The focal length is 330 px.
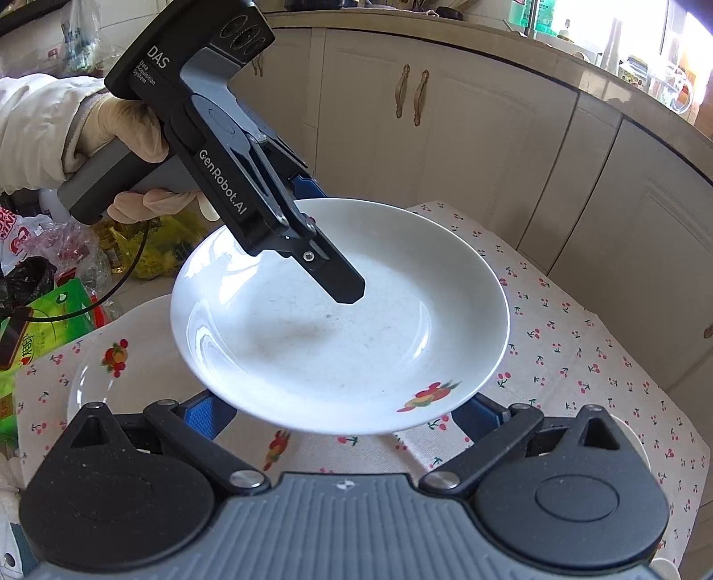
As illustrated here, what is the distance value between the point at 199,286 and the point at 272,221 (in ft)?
0.18

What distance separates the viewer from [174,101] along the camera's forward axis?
114 mm

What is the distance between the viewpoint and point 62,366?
8.89 inches

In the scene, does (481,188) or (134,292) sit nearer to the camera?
(481,188)

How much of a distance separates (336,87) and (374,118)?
0.602 feet

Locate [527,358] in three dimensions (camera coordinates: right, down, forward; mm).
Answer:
(174, 49, 281)

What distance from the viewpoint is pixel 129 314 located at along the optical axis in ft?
0.78

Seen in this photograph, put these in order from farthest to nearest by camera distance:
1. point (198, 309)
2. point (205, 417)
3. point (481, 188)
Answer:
point (481, 188) > point (198, 309) > point (205, 417)

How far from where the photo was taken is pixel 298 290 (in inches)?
6.98

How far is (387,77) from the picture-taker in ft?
2.23

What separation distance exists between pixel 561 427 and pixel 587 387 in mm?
258

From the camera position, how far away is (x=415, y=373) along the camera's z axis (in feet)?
0.48

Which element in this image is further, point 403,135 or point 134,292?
point 134,292

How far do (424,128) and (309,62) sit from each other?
516mm

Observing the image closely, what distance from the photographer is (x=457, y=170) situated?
0.66 metres

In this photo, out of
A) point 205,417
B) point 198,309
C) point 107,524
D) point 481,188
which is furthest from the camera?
point 481,188

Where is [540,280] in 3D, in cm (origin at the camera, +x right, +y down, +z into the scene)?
(24.2, -3.2, 35.9)

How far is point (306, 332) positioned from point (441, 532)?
4.99 inches

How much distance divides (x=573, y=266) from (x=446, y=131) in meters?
0.39

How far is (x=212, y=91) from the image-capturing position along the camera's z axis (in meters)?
0.15

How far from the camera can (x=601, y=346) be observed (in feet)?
0.97

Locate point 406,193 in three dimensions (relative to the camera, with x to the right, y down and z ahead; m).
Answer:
(0.161, -0.294, 0.824)

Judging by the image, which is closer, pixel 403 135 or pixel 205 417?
pixel 205 417
